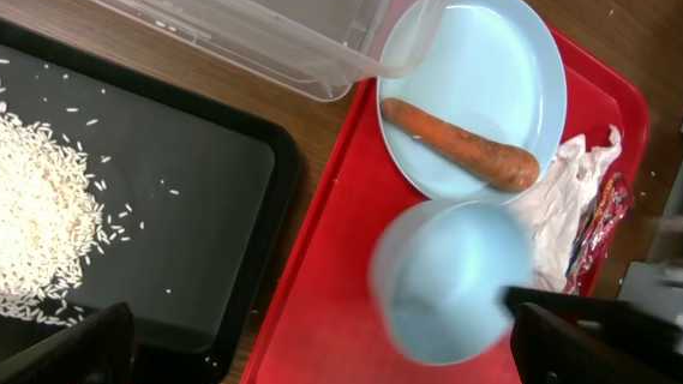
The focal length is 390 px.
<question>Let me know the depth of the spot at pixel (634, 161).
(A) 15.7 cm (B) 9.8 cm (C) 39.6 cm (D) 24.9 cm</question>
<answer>(C)</answer>
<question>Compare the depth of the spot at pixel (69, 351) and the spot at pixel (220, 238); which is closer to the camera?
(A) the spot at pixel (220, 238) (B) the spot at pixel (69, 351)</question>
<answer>(B)</answer>
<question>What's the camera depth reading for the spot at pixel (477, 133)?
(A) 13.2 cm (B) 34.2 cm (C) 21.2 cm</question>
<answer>(B)</answer>
